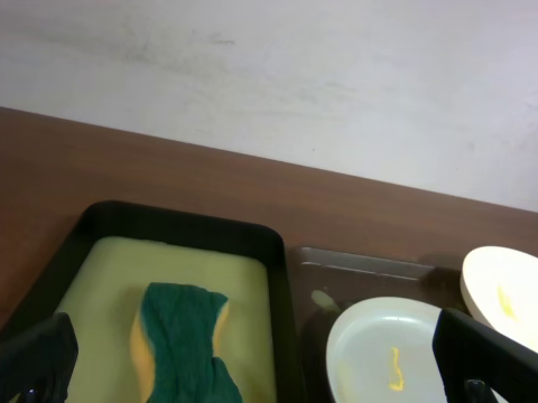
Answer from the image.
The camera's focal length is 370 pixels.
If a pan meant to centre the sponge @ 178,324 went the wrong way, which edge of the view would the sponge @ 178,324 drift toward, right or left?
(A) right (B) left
(B)
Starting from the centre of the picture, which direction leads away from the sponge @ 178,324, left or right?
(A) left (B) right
(B)
